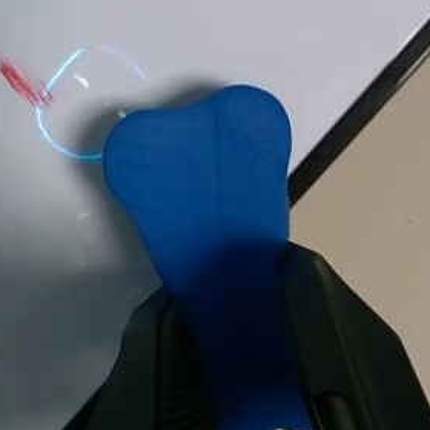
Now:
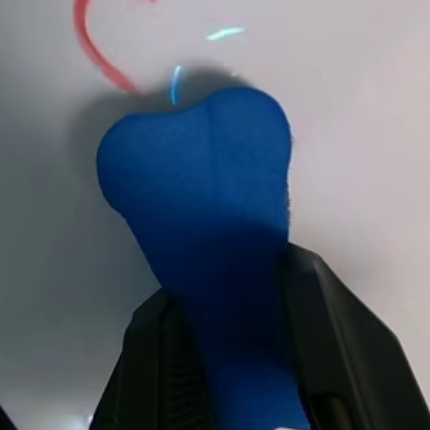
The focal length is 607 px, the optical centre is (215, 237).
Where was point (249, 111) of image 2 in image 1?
moved
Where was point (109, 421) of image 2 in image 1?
on the gripper
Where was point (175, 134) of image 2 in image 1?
moved
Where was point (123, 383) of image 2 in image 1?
on the gripper
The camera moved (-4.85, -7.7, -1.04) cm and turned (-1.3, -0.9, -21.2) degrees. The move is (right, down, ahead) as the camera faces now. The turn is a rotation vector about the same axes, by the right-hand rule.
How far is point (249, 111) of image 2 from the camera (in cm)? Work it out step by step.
Match in image 1: it moved, so can't triangulate
Depth ≈ 11.7 cm
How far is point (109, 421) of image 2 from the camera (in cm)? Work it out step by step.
Match in image 1: it moves with the camera, so can't triangulate
Depth ≈ 9.9 cm
